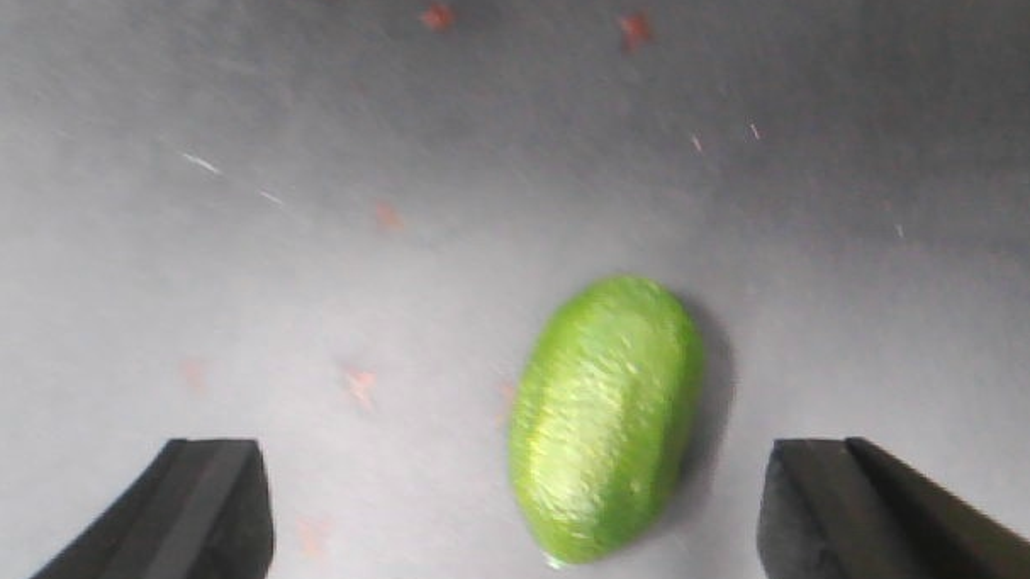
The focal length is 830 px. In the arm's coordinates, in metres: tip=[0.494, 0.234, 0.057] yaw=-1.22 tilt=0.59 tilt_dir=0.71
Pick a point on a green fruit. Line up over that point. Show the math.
Green fruit: at (608, 389)
Where the gripper would land: (592, 458)
Error right in the image ≈ 0.003 m
Error up in the image ≈ 0.018 m
Image right, in the arm's axes = (cos(yaw), sin(yaw)) = (cos(-1.22), sin(-1.22)) = (0.344, -0.939)
Image up, in the arm's axes = (-sin(yaw), cos(yaw)) = (0.939, 0.344)
Move = error right × image right + error up × image up = 0.003 × (0.344, -0.939) + 0.018 × (0.939, 0.344) = (0.018, 0.003) m
New position = tip + move = (0.494, 0.234) + (0.018, 0.003) = (0.512, 0.237) m
Distance to move = √(0.018² + 0.003²) = 0.018 m
Lined up before the move (within 0.02 m)? 0.018 < 0.02, so yes
